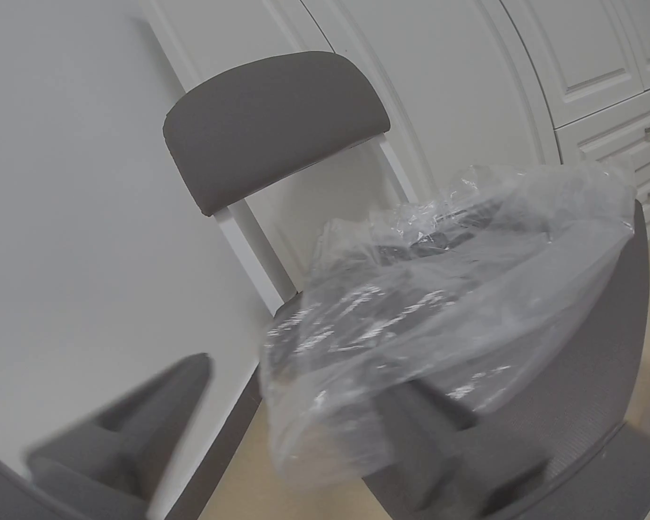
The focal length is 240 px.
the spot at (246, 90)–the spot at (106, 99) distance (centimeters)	57.7
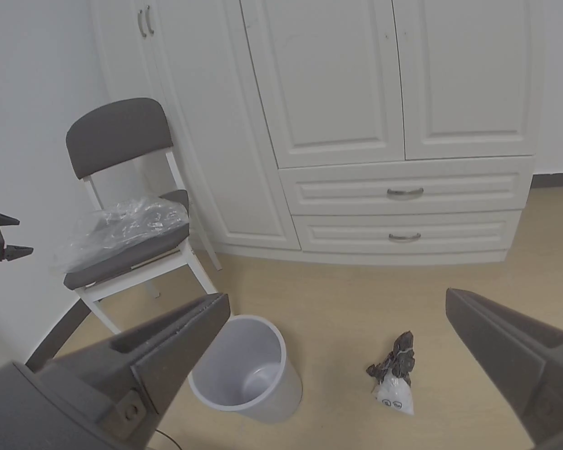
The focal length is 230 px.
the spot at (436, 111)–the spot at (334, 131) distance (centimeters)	28.3
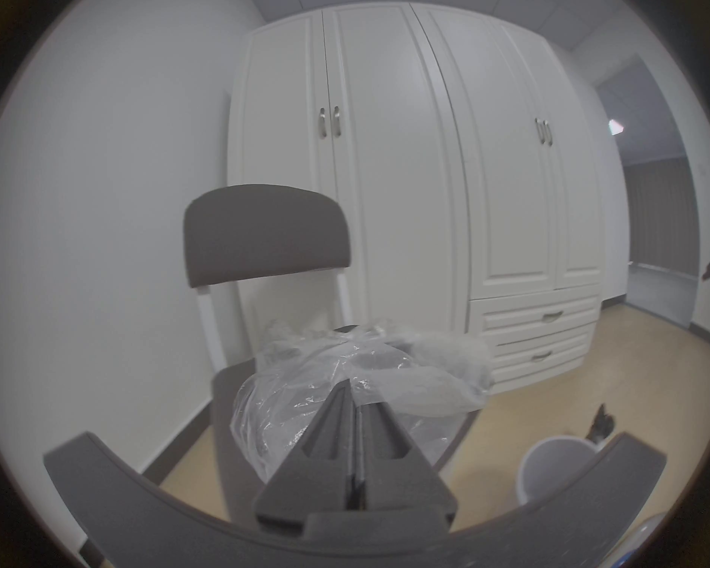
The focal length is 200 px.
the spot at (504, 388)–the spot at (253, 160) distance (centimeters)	132.1
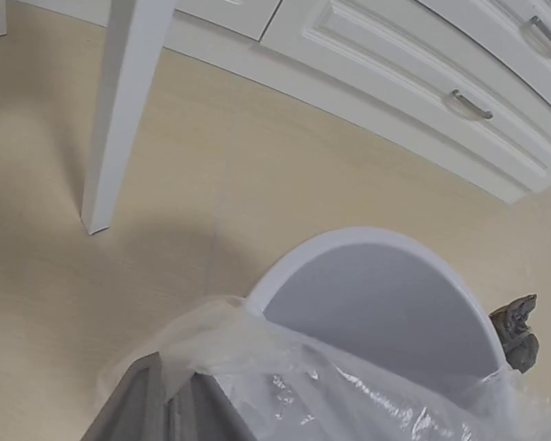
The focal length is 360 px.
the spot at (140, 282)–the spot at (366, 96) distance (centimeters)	50.7
